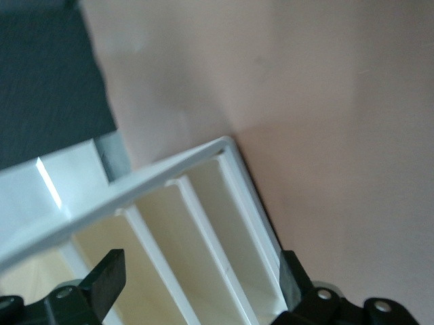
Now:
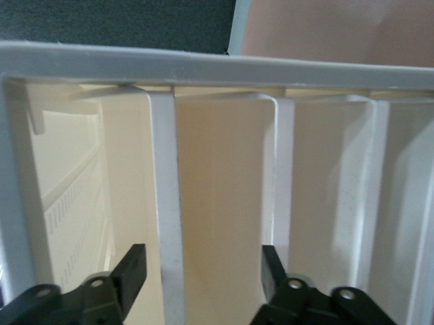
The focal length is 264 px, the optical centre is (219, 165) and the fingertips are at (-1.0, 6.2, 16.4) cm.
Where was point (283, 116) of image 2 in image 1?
[133, 216]
